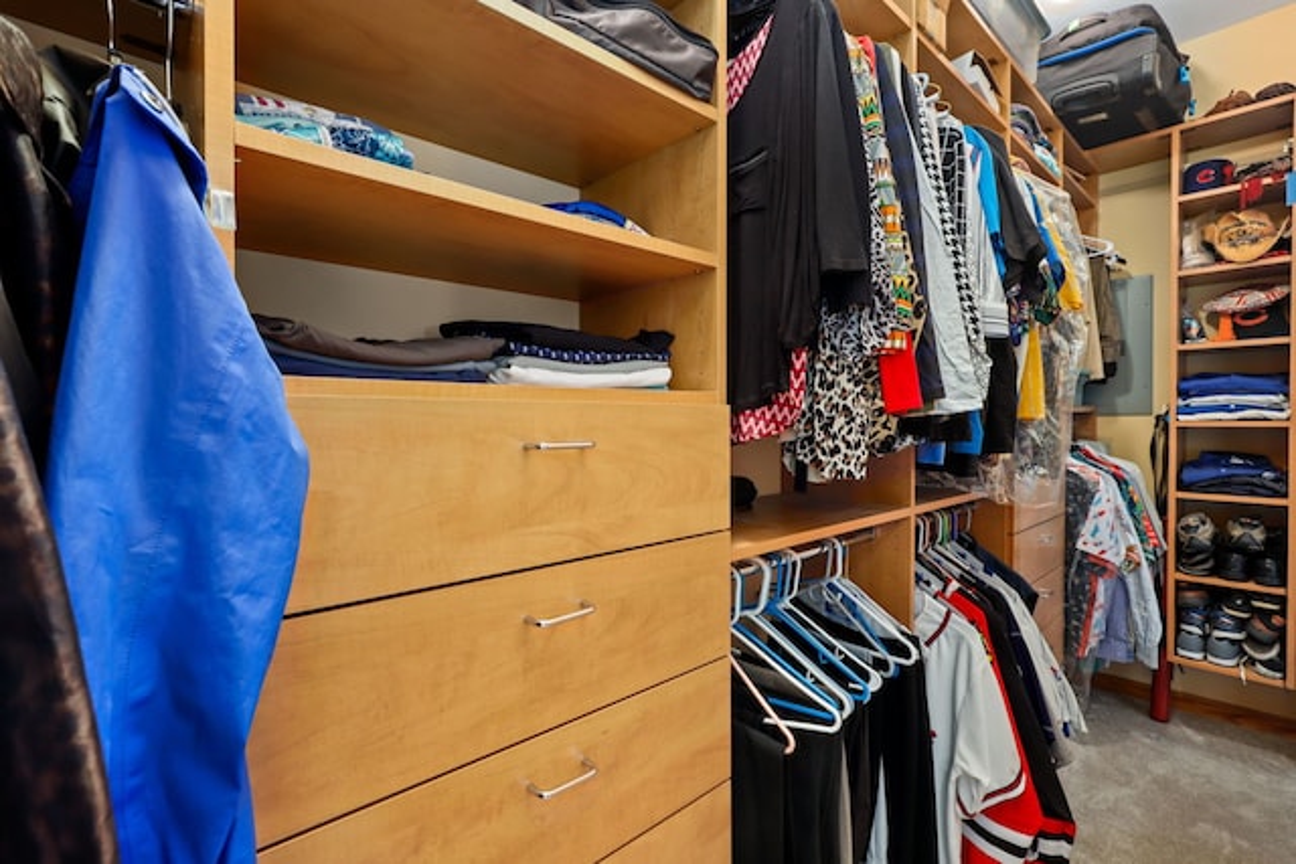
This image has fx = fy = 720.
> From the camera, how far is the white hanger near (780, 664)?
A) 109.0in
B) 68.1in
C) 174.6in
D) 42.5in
D
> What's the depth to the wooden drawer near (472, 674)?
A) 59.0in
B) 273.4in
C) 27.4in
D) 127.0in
C
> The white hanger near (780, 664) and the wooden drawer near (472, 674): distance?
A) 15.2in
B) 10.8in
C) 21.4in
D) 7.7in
C
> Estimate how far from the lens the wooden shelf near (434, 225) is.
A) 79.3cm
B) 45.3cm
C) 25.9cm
A
